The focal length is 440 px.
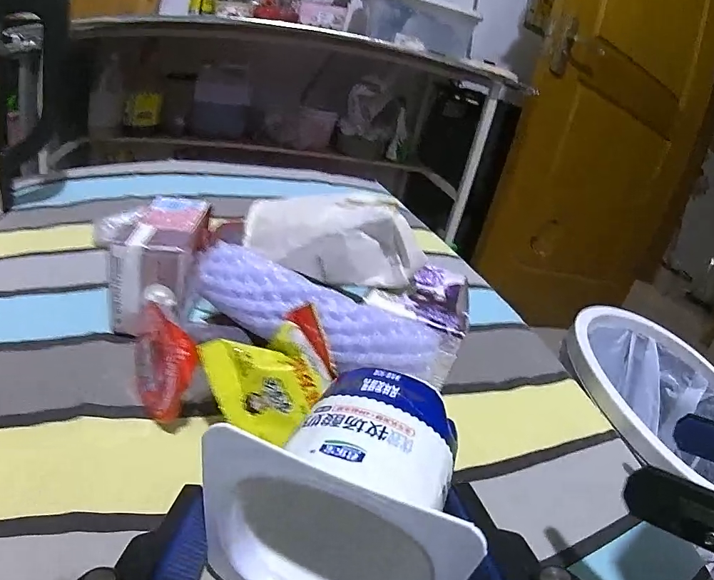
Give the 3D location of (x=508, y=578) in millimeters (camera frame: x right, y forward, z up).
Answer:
(31, 69, -55)

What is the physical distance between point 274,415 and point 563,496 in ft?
0.451

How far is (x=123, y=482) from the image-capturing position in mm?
129

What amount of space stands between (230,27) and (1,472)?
93.6 centimetres

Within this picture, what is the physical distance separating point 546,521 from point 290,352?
0.131m

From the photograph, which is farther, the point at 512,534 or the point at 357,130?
the point at 357,130

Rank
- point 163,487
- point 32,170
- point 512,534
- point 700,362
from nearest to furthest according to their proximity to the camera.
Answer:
point 512,534, point 163,487, point 700,362, point 32,170

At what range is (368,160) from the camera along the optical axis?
4.112ft

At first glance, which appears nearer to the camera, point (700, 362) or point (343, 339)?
point (343, 339)

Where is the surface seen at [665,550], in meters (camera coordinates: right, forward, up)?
(0.161, 0.151, -0.119)

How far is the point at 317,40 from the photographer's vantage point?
867 millimetres

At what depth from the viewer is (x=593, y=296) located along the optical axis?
1.485m

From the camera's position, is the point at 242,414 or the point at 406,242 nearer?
the point at 242,414

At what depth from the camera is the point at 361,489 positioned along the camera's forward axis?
8.0 centimetres

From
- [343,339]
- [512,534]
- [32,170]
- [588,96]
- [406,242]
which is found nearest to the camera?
[512,534]

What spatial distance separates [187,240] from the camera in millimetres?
192

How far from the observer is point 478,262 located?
4.064 ft

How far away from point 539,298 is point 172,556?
1.474m

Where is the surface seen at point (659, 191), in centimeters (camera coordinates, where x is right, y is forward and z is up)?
(110.8, 131.6, 42.1)

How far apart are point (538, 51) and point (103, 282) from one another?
64.38 inches

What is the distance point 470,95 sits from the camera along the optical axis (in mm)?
1342

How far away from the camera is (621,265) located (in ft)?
4.773

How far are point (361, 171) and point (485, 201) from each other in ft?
1.236
